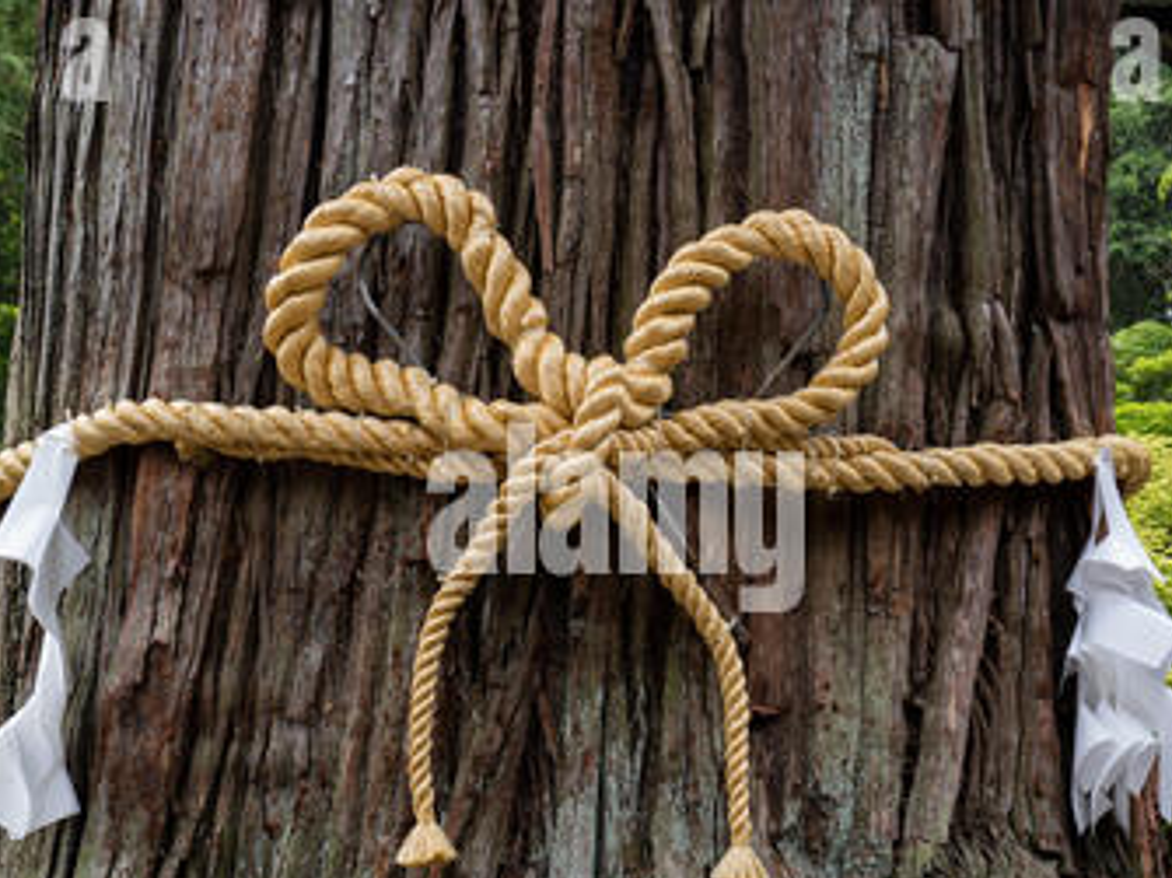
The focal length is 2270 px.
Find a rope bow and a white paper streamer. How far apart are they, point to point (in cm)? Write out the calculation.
Rope bow: at (565, 421), depth ≈ 301.4 cm
White paper streamer: at (40, 722), depth ≈ 308.0 cm
Gap in the image plane ≈ 82.0 cm
Depth gap = 308.0 - 301.4 = 6.6 cm
Straight-line distance = √(gap in the image plane² + depth gap²) = √(82.0² + 6.6²) = 82.3 cm
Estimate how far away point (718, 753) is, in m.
3.041
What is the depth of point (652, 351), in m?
2.988
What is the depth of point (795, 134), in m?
3.159
